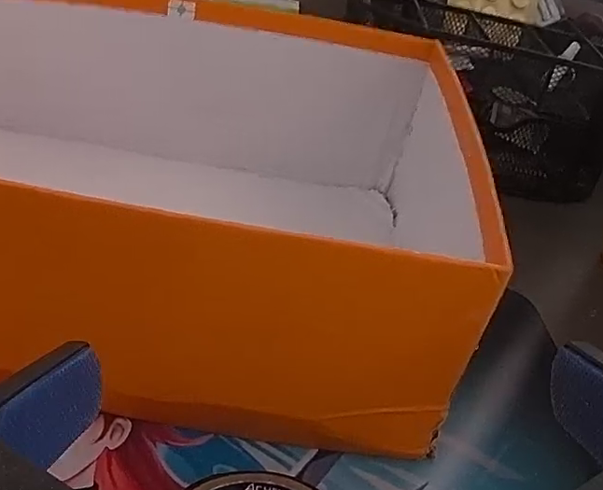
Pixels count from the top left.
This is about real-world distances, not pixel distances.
The distance of pixel (442, 153) from pixel (394, 57) is about 7.9 centimeters.
In camera coordinates, pixel (394, 57) has a depth of 37.6 centimeters.
Measured from the camera, pixel (387, 11) is 43.9 centimeters away.
